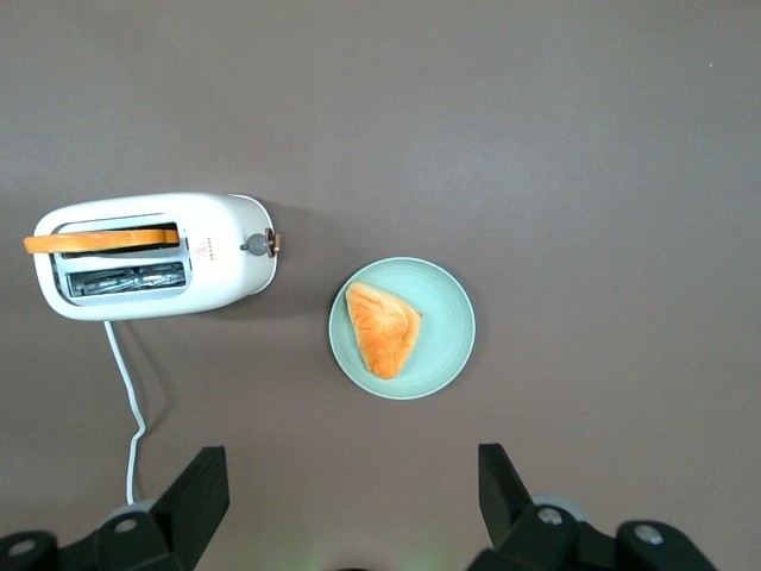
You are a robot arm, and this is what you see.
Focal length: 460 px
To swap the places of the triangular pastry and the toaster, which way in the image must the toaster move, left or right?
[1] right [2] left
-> [1] right
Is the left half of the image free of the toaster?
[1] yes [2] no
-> [2] no
